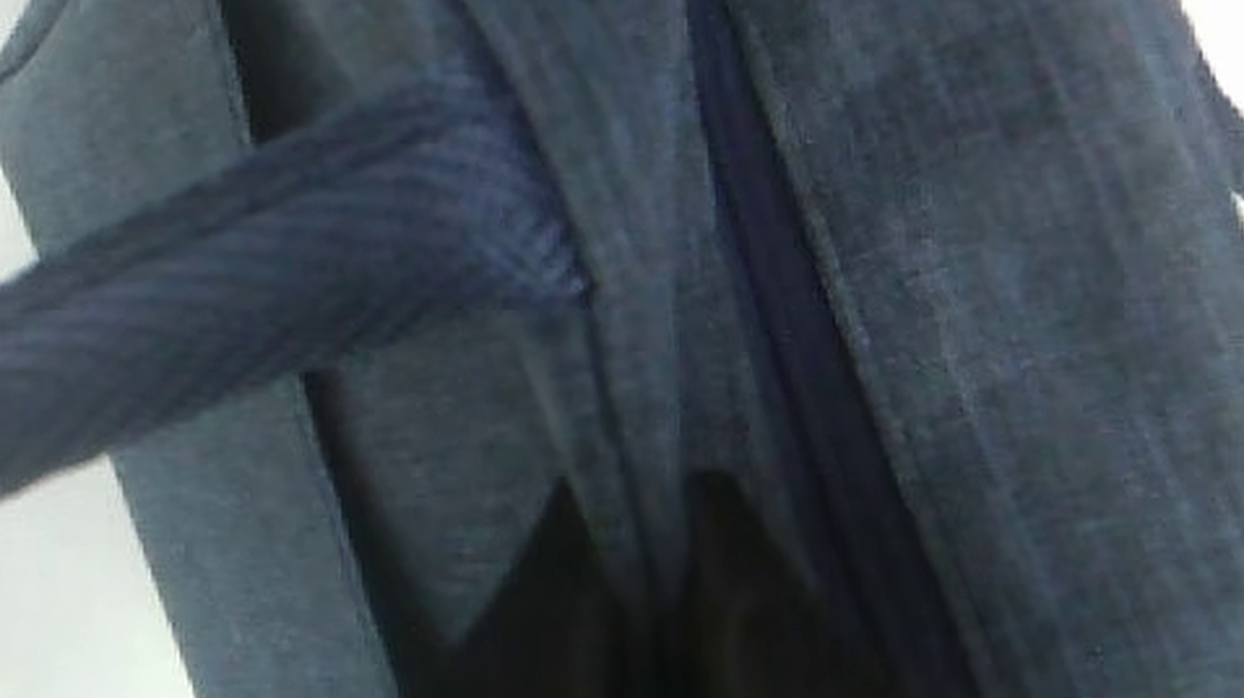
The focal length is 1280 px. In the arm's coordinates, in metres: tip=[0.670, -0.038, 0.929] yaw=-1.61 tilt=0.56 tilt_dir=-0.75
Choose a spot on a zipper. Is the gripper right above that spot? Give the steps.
Zipper: pixel (769, 298)
Going straight down, the gripper lands at: (356, 410)
Gap right in the picture ≈ 0.005 m
Gap up in the picture ≈ 0.025 m
Picture right, in the arm's axes = (cos(yaw), sin(yaw)) = (cos(-1.61), sin(-1.61)) = (-0.039, -0.999)
Picture up, in the arm's axes = (-sin(yaw), cos(yaw)) = (0.999, -0.039)
Move = gap right * picture right + gap up * picture up = 0.005 * (-0.039, -0.999) + 0.025 * (0.999, -0.039) = (0.025, -0.006) m
New position = tip + move = (0.670, -0.038) + (0.025, -0.006) = (0.695, -0.044) m
Distance to move = sqrt(0.025^2 + (-0.006)^2) = 0.026 m
Lined up (within 0.02 m)? 0.026 >= 0.02, so no
